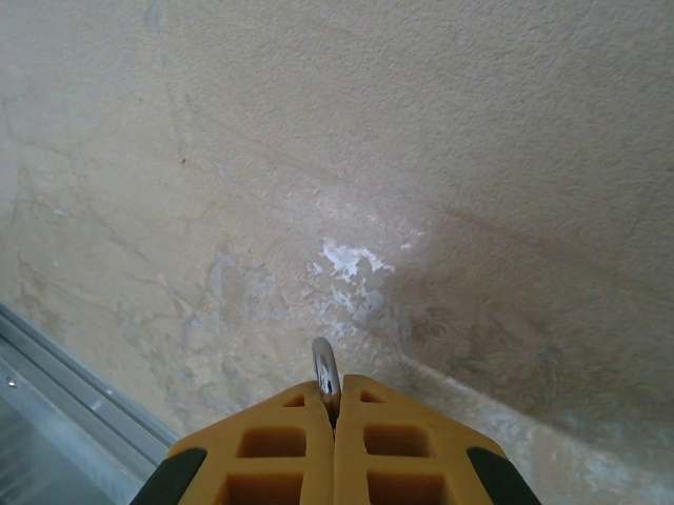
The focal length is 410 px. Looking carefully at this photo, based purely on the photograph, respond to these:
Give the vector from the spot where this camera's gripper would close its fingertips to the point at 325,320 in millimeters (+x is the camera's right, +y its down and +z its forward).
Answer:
(-5, -16, 22)

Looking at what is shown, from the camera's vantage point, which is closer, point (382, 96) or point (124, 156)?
point (382, 96)

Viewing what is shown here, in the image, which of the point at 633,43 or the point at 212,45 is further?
the point at 212,45

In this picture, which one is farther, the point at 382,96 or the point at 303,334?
the point at 303,334

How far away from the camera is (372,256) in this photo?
9.9cm

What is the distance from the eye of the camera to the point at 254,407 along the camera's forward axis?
78mm

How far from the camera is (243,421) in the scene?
7.3cm

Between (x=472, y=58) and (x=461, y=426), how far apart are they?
0.06 meters

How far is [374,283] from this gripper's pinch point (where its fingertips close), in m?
0.03

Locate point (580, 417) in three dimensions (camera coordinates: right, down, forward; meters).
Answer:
(0.051, 0.035, 0.086)

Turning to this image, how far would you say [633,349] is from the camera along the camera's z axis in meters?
0.07

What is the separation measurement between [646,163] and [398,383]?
0.245ft

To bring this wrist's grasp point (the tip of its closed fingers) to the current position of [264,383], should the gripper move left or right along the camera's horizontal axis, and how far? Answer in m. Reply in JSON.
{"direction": "left", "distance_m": 0.027}

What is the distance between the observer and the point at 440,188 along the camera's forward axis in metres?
0.08

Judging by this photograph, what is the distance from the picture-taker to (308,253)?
0.11m

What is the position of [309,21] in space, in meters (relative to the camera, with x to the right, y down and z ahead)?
(-0.006, -0.048, 0.085)

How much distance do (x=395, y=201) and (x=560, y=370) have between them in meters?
0.05

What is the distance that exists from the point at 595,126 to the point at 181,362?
0.17 m

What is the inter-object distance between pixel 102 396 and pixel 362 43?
0.815 feet

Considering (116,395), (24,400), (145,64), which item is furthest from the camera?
(24,400)

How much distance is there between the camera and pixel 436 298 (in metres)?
0.09

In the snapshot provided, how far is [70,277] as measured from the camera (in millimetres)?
200

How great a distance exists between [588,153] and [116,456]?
31.3cm

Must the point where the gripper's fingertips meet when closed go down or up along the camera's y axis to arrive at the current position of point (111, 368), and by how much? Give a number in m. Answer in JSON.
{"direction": "down", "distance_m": 0.027}

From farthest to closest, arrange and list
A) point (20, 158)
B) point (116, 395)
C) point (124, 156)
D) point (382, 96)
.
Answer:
point (116, 395)
point (20, 158)
point (124, 156)
point (382, 96)

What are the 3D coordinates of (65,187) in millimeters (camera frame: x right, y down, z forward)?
(-113, -26, 168)

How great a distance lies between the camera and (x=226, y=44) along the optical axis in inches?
3.88
